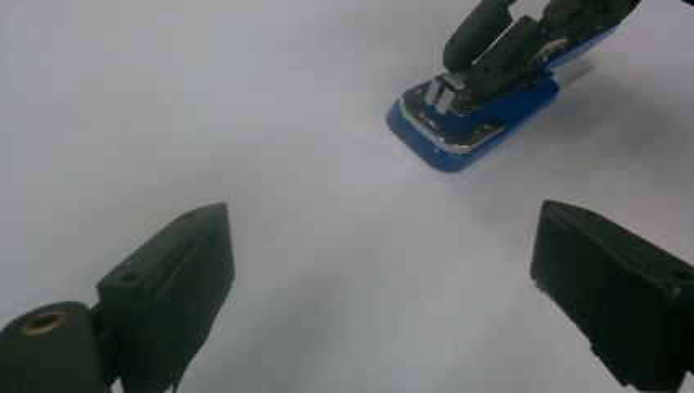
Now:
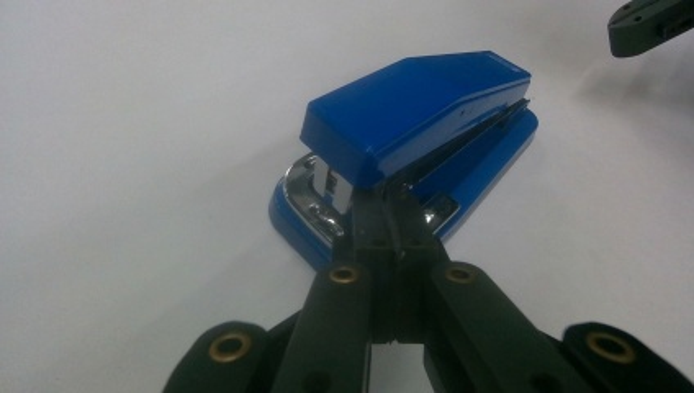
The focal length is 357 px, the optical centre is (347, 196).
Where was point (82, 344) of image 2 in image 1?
[297, 170]
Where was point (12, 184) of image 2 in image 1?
[237, 91]
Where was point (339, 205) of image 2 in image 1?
[441, 109]
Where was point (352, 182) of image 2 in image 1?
[455, 90]
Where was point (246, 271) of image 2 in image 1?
[376, 149]
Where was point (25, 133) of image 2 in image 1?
[235, 64]
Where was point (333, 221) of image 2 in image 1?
[432, 123]
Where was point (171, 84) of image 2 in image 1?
[313, 44]
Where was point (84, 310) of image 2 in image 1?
[293, 155]
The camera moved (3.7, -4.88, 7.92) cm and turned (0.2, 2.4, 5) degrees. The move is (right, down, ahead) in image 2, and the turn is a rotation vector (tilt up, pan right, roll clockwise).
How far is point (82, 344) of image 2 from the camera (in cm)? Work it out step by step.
Same point in image 1: (297, 170)
Lens distortion: small
Corrected for the turn = (297, 170) rotated by (-0.2, -2.4, -5) degrees = (280, 176)
Parallax in x = 280 − 82 = 198 px
Pixels from centre = 280 − 347 = -67 px
Depth = (focal length × move right − pixels from centre × move ahead) / parallax = (357 × 3.7 − (-67) × 7.92) / 198 = (1320.9 − (-530.64)) / 198 = 1851.54 / 198 = 9.4 cm
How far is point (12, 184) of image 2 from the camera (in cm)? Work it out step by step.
Same point in image 1: (237, 91)
Lens distortion: small
Corrected for the turn = (237, 91) rotated by (-0.2, -2.4, -5) degrees = (212, 102)
Parallax in x = 212 − 12 = 200 px
Pixels from centre = 212 − 347 = -135 px
Depth = (focal length × move right − pixels from centre × move ahead) / parallax = (357 × 3.7 − (-135) × 7.92) / 200 = (1320.9 − (-1069.2)) / 200 = 2390.1 / 200 = 12.0 cm
